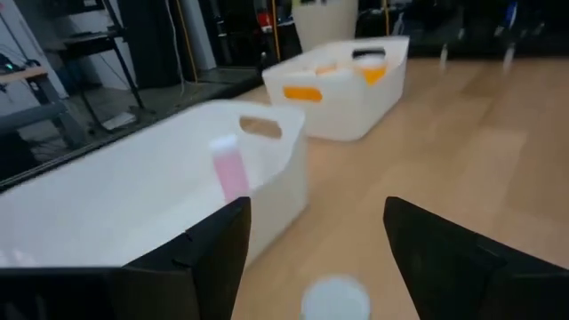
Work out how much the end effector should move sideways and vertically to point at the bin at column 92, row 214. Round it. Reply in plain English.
Shift 18 cm left and 7 cm down.
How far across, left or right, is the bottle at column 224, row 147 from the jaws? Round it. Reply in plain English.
I'd say 6 cm left.
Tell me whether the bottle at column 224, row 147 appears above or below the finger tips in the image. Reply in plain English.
In the image, the bottle at column 224, row 147 is above the finger tips.
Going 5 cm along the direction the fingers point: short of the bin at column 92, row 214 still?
Yes.
